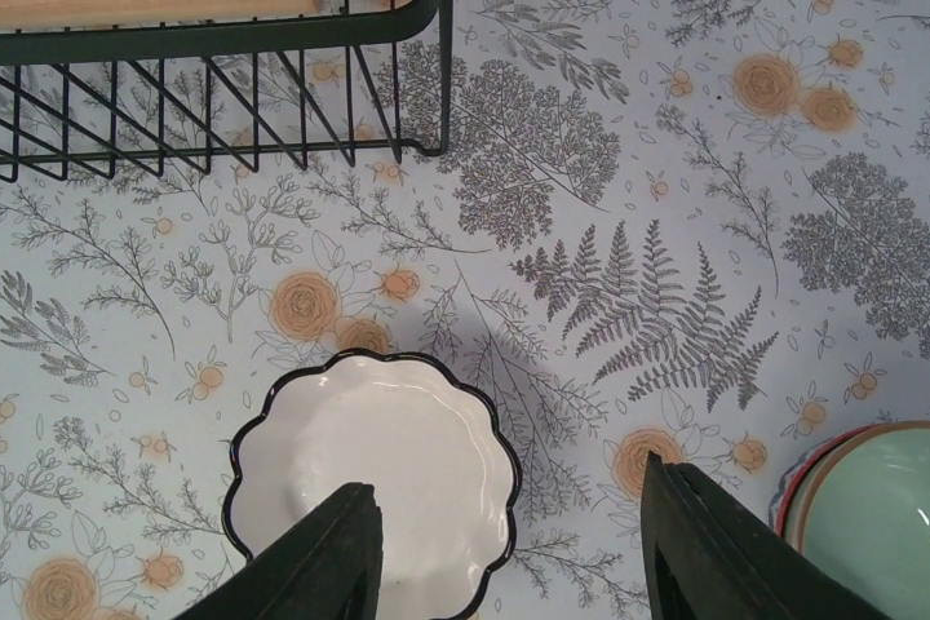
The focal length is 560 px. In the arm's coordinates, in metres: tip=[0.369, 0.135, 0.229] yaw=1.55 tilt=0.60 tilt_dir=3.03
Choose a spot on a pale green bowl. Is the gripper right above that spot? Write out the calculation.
Pale green bowl: pixel (922, 516)
Where the gripper would land: (492, 440)
Offset right in the picture ≈ 0.213 m
Offset up in the picture ≈ -0.040 m
Picture right, in the arm's axes = (cos(yaw), sin(yaw)) = (cos(1.55), sin(1.55)) = (0.021, 1.000)
Picture up, in the arm's axes = (-sin(yaw), cos(yaw)) = (-1.000, 0.021)
Move = offset right × picture right + offset up × picture up = 0.213 × (0.021, 1.000) + (-0.040) × (-1.000, 0.021) = (0.044, 0.212) m
Target = tip + move = (0.369, 0.135) + (0.044, 0.212) = (0.413, 0.347) m
Length of the move = √(0.044² + 0.212²) = 0.217 m
Lined up (within 0.02 m)? 0.217 ≥ 0.02, so no
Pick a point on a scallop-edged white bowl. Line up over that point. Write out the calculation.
Scallop-edged white bowl: pixel (371, 419)
Where the gripper would land: (492, 440)
Offset right in the picture ≈ -0.066 m
Offset up in the picture ≈ 0.009 m
Picture right, in the arm's axes = (cos(yaw), sin(yaw)) = (cos(1.55), sin(1.55)) = (0.021, 1.000)
Picture up, in the arm's axes = (-sin(yaw), cos(yaw)) = (-1.000, 0.021)
Move = offset right × picture right + offset up × picture up = -0.066 × (0.021, 1.000) + 0.009 × (-1.000, 0.021) = (-0.010, -0.066) m
Target = tip + move = (0.369, 0.135) + (-0.010, -0.066) = (0.359, 0.069) m
Length of the move = √((-0.010)² + (-0.066)²) = 0.067 m
Lined up before moving (within 0.02 m)? 0.067 ≥ 0.02, so no
